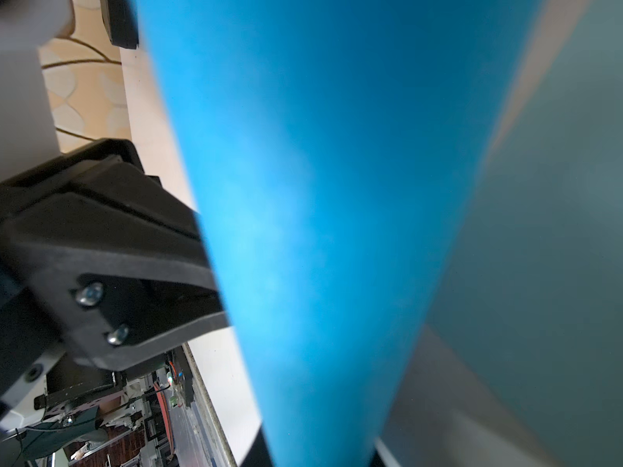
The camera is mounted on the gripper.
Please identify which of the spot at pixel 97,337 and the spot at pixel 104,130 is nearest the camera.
the spot at pixel 97,337
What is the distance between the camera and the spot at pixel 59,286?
77mm
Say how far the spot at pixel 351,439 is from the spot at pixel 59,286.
92mm
